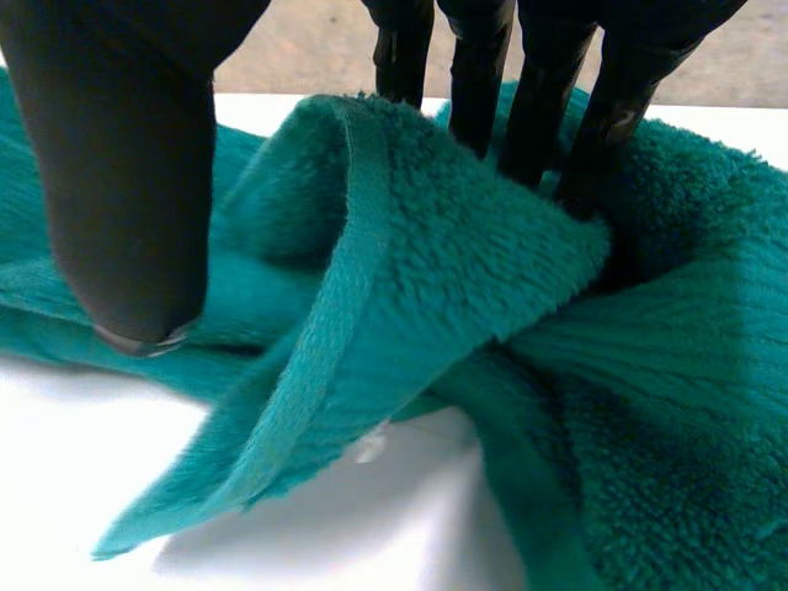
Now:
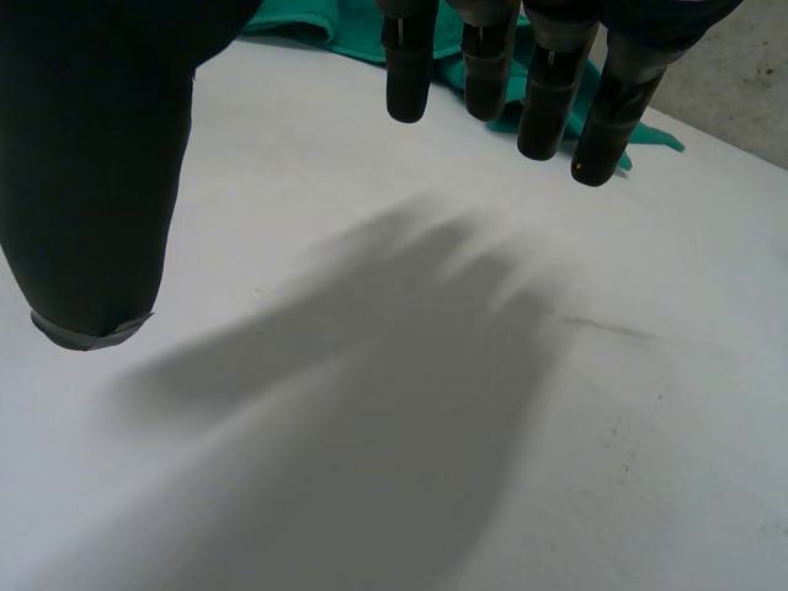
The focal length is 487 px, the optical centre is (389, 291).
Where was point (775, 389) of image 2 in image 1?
out of view
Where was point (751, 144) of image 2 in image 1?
[687, 97]
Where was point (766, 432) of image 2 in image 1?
out of view
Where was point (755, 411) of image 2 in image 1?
out of view
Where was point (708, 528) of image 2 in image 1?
out of view
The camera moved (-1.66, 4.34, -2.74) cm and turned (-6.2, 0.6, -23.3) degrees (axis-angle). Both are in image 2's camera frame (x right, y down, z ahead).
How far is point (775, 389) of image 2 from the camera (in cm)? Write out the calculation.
Match in image 1: out of view, so can't triangulate
Estimated depth ≈ 19.7 cm
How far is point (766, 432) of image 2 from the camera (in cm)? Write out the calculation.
Match in image 1: out of view, so can't triangulate
Estimated depth ≈ 17.5 cm
